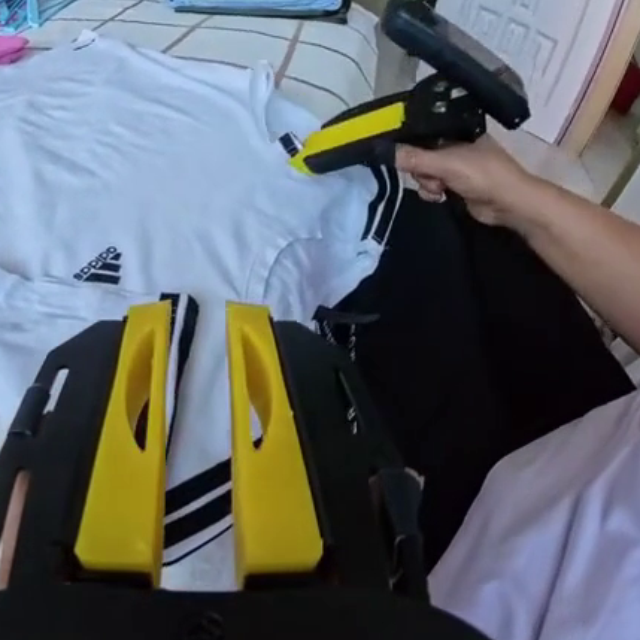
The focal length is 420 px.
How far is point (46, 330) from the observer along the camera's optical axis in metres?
0.250

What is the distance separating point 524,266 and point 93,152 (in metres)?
0.526

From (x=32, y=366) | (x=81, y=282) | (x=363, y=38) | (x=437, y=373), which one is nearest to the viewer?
(x=32, y=366)

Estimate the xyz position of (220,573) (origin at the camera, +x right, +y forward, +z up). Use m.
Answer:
(-0.057, 0.249, -0.172)

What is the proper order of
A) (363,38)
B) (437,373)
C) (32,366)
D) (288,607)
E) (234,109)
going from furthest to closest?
(363,38), (234,109), (437,373), (32,366), (288,607)

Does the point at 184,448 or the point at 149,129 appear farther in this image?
the point at 149,129

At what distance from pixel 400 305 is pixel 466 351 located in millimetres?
80

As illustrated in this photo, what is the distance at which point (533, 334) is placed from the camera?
45.1 cm

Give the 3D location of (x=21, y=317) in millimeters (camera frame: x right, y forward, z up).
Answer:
(-211, 247, 2)

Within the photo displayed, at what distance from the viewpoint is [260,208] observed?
0.394m

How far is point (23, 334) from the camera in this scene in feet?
0.781

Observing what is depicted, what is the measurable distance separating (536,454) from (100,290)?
0.366 m

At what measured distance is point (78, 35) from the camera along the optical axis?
63.2 cm

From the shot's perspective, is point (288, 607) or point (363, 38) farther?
point (363, 38)

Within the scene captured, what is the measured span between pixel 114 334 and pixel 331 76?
698 mm

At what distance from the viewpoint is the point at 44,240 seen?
0.299 meters

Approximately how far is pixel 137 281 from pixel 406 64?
9.270 feet

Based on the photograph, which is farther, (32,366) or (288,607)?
(32,366)

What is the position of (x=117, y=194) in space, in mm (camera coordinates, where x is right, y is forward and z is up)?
(-187, 354, 122)

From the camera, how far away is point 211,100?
0.498 meters

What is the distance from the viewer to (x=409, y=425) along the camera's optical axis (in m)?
0.359

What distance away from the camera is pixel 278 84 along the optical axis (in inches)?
23.08

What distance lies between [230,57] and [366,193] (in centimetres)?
37.2
